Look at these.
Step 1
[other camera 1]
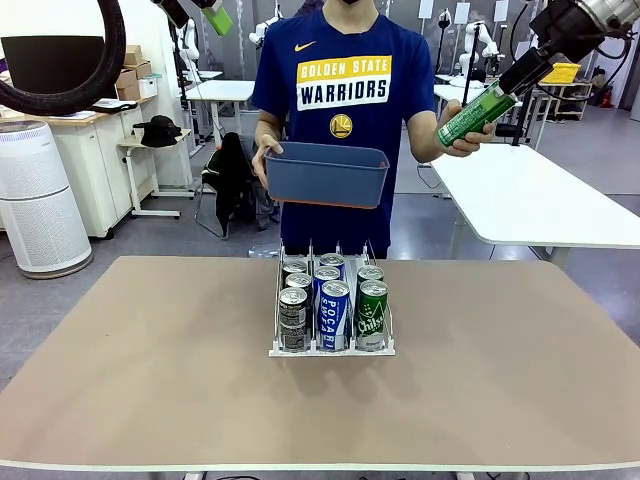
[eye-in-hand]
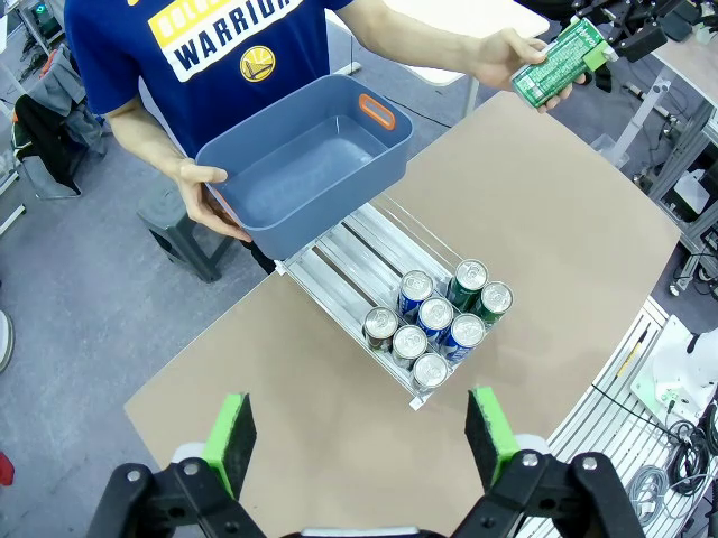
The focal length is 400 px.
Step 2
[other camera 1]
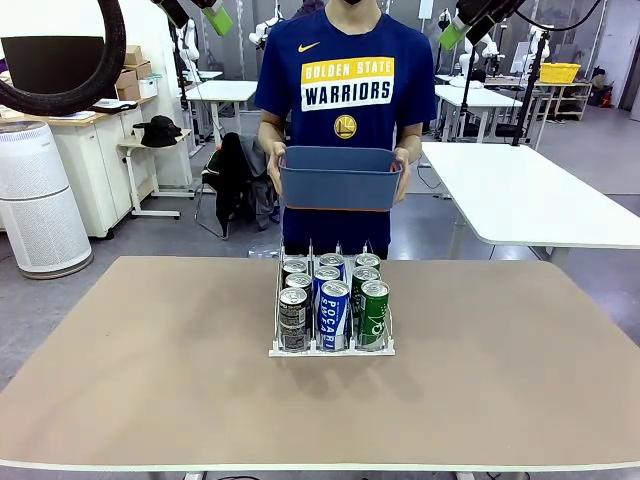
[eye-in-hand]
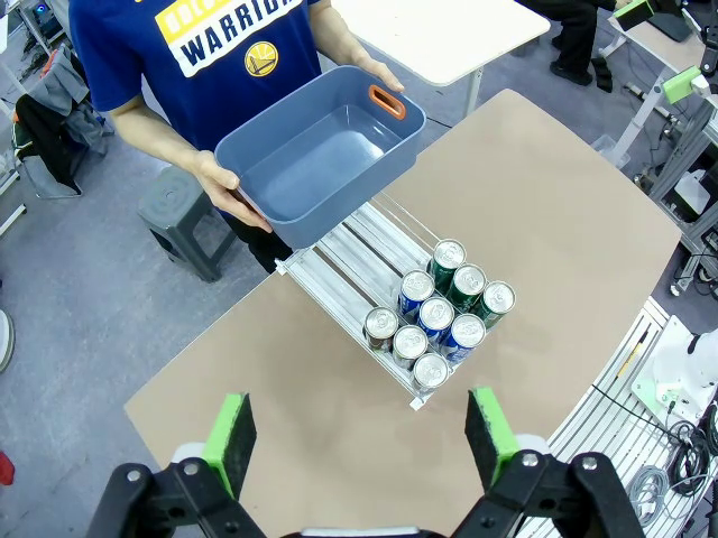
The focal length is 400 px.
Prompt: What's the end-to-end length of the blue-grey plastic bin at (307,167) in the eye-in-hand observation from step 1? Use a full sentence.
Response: The longest visible dimension of the blue-grey plastic bin at (307,167) in the eye-in-hand observation from step 1 is 11.6 inches.

